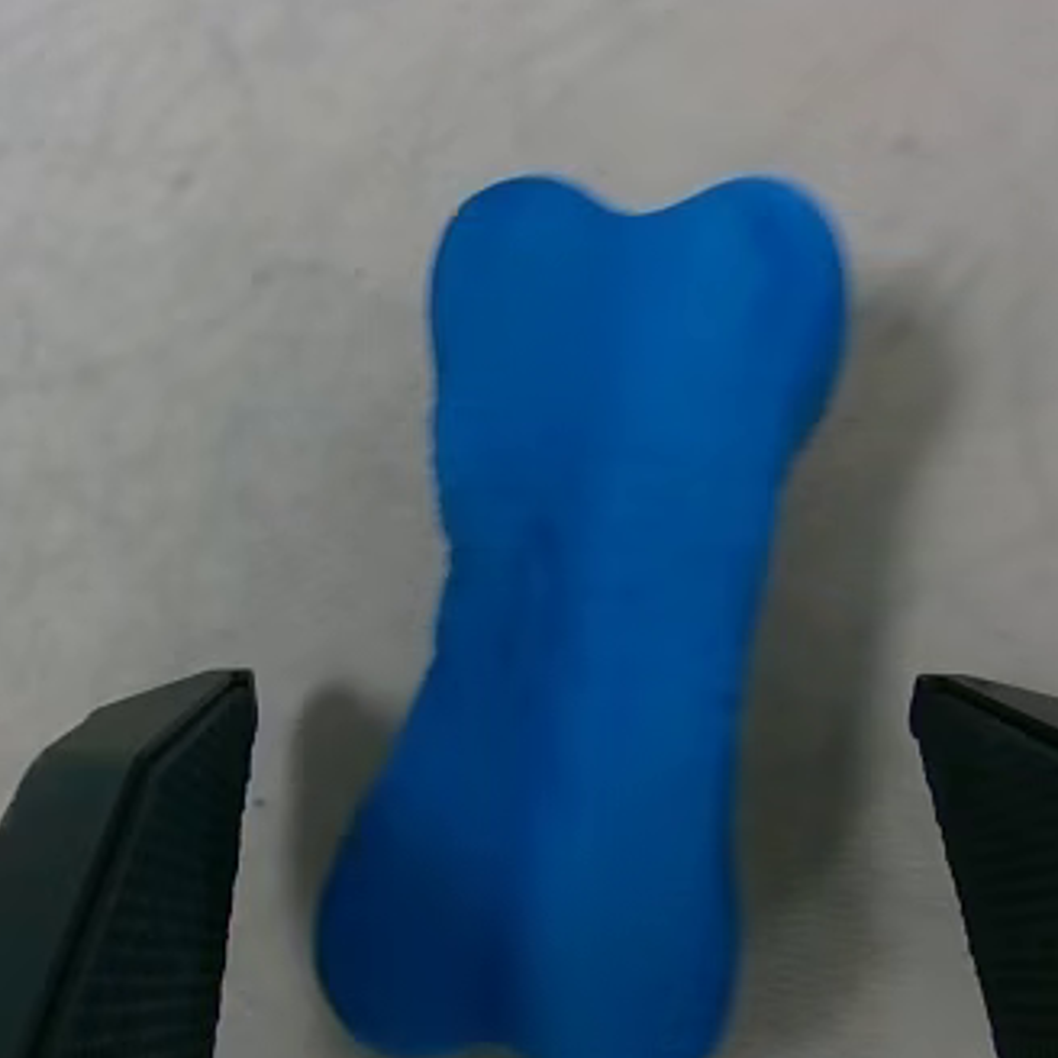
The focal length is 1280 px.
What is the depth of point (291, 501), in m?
0.127
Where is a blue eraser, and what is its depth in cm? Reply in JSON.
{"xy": [533, 882], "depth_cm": 9.1}
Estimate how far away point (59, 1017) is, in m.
0.061
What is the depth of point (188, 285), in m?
0.136
